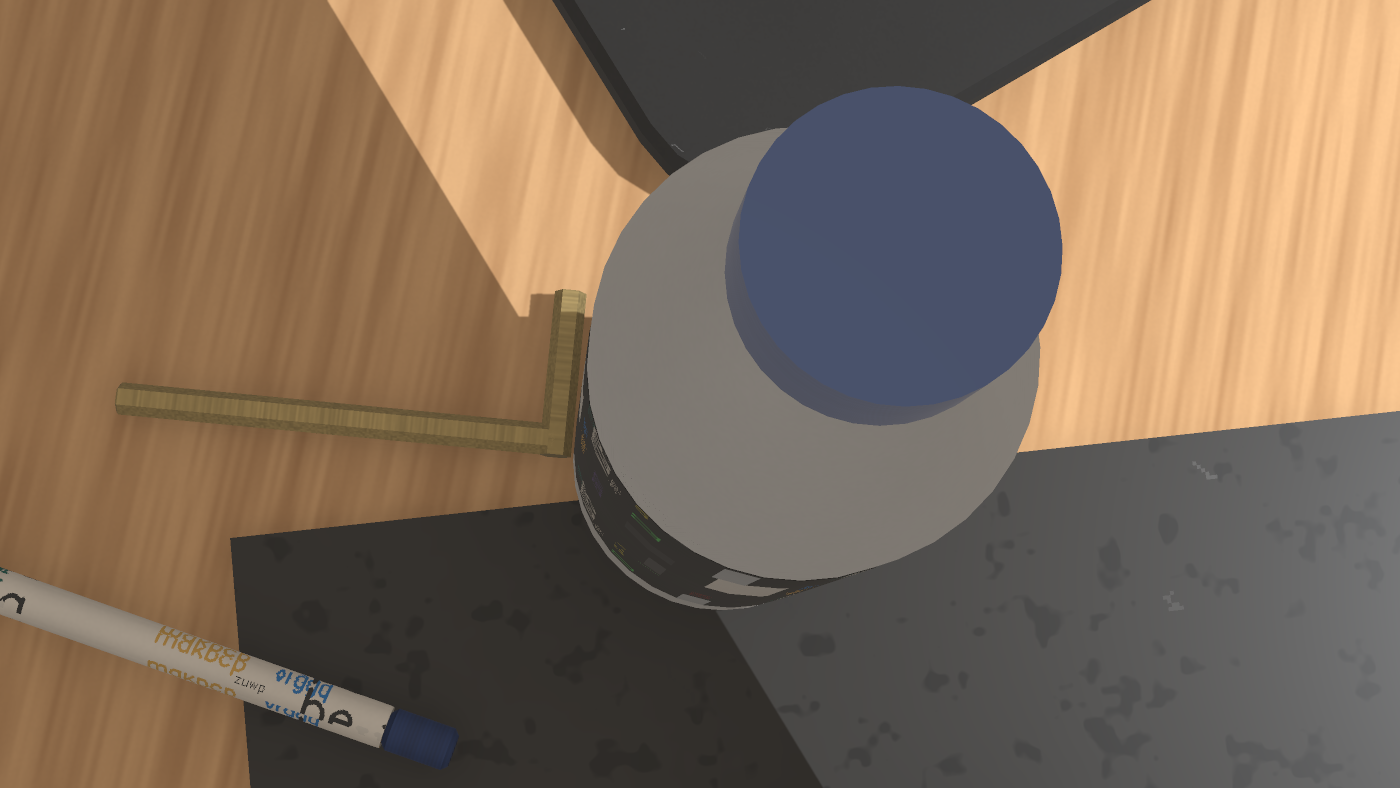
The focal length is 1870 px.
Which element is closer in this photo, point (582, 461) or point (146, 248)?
point (582, 461)

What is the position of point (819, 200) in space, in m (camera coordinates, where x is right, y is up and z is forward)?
(0.011, 0.018, 0.171)

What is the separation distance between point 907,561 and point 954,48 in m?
0.096

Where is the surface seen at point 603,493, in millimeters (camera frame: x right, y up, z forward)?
(-14, -14, 268)

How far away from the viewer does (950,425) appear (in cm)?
19.6

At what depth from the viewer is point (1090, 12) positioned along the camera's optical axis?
13.89 inches

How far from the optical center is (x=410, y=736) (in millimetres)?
322

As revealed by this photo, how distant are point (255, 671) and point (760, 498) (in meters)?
0.148

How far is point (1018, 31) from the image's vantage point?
0.351 meters

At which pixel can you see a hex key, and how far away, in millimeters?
(393, 420), 335 millimeters

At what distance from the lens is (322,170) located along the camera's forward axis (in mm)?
346

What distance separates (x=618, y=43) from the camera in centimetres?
34.4

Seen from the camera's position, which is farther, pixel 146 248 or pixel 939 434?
pixel 146 248

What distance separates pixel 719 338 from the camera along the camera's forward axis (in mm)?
192

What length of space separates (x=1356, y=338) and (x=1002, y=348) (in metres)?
0.212

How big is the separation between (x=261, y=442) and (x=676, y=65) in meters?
0.102

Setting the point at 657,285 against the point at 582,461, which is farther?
the point at 582,461

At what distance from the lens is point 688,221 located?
206 millimetres
